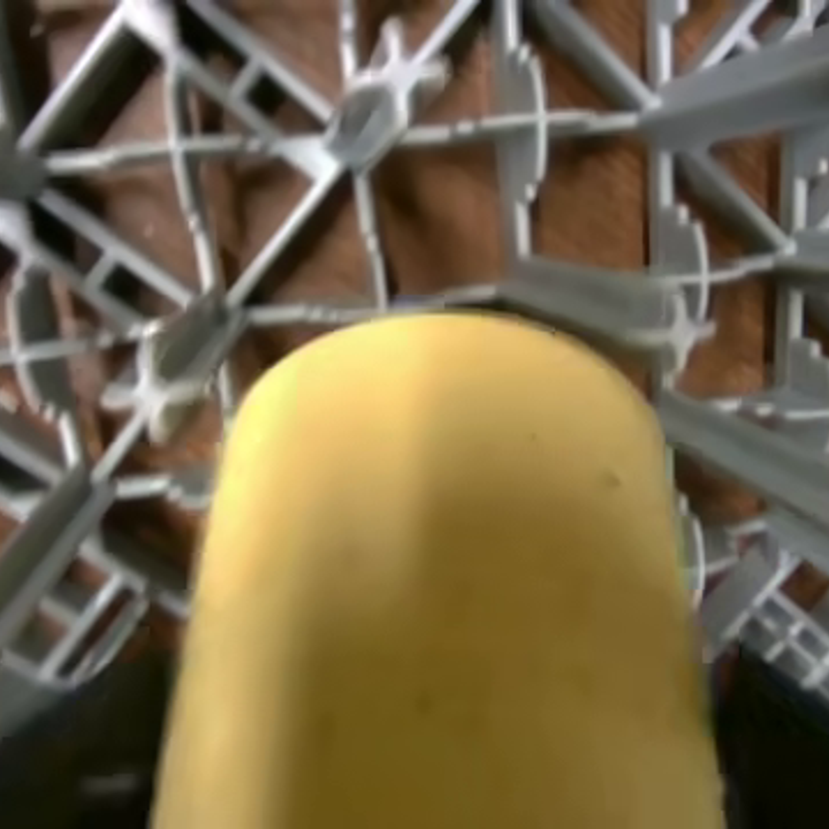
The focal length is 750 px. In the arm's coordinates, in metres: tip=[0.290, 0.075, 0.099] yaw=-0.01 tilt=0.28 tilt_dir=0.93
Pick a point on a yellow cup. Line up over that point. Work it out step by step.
Yellow cup: pixel (434, 576)
Where the gripper would land: (375, 456)
Error right in the picture ≈ -0.002 m
Error up in the picture ≈ 0.020 m (measured in the arm's xy plane; from this camera angle, the point appears below the landing spot)
Picture right, in the arm's axes = (cos(yaw), sin(yaw)) = (cos(-0.01), sin(-0.01)) = (1.000, -0.010)
Picture up, in the arm's axes = (-sin(yaw), cos(yaw)) = (0.010, 1.000)
Move = error right · picture right + error up · picture up = -0.002 · (1.000, -0.010) + 0.020 · (0.010, 1.000) = (-0.002, 0.020) m
Target = tip + move = (0.290, 0.075) + (-0.002, 0.020) = (0.288, 0.095) m
Distance to move = √((-0.002)² + 0.020²) = 0.02010 m
Lined up to begin with (within 0.02 m)? 0.02010 ≥ 0.02, so no
